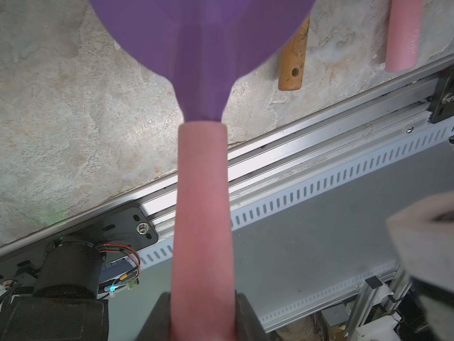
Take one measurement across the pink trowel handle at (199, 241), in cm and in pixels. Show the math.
Real size ≈ 2.0 cm
Edge pixels: (174, 241), (232, 241)
Size in pixels = 232 − 174 = 58 px
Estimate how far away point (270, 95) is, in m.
0.23
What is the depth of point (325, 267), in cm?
48.3
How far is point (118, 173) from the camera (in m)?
0.23
